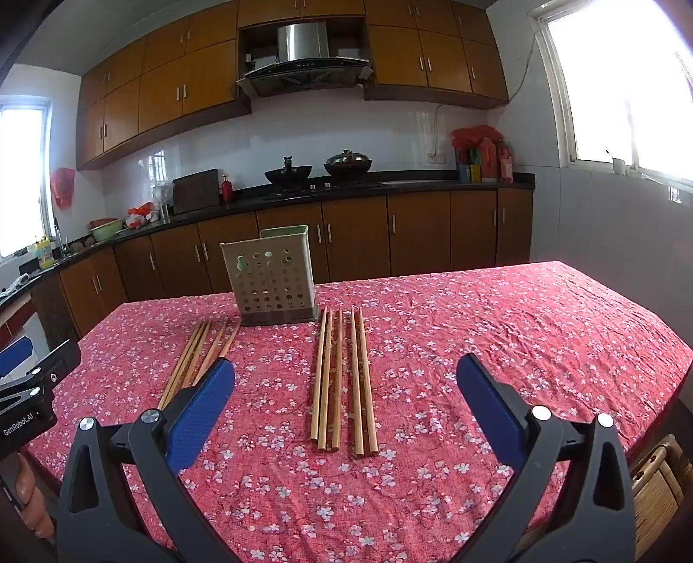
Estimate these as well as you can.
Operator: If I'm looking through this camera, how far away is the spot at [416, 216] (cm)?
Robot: 155.5
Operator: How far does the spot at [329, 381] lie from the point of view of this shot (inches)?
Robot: 11.5
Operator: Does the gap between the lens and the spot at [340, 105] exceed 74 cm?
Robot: yes
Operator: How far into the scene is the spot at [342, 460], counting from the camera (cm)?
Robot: 19.4
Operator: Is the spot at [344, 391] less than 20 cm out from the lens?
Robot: no
